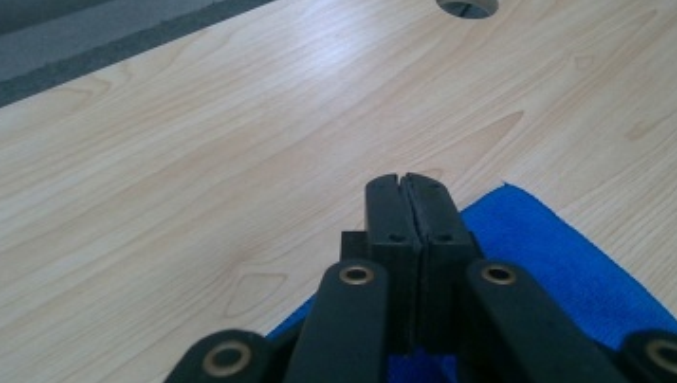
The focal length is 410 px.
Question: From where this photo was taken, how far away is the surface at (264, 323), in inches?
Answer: Roughly 7.0 in.

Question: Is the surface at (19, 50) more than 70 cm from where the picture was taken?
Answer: Yes.

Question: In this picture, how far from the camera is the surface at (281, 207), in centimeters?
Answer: Roughly 20.9 cm.

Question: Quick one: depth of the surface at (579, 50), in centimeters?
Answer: Roughly 27.9 cm.

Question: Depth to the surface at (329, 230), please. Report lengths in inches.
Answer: Roughly 7.9 in.

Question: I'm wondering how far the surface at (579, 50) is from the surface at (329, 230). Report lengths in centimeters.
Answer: Roughly 22.5 cm.

